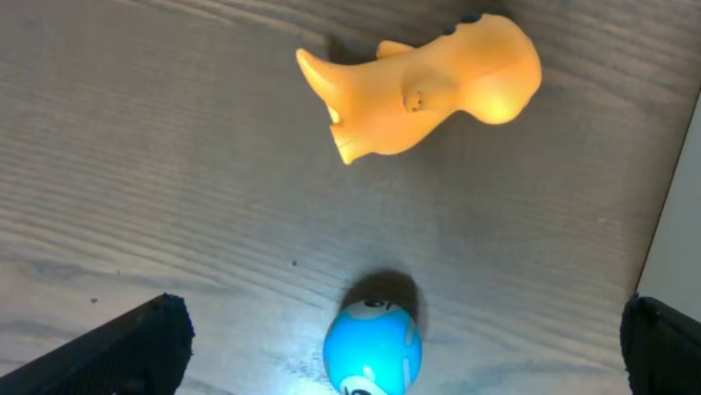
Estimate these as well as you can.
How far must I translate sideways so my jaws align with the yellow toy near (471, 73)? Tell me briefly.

4 centimetres right, roughly.

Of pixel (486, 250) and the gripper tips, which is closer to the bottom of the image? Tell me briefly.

The gripper tips are nearer the bottom of the image than pixel (486, 250).

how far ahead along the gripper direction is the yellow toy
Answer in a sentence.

It's 19 centimetres.

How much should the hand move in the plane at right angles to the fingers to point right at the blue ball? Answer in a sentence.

Translate 1 centimetre left and 13 centimetres down.

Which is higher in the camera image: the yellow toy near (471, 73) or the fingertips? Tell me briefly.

In the camera image, the yellow toy near (471, 73) appears higher than the fingertips.

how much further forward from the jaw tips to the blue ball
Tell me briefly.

Approximately 11 centimetres.

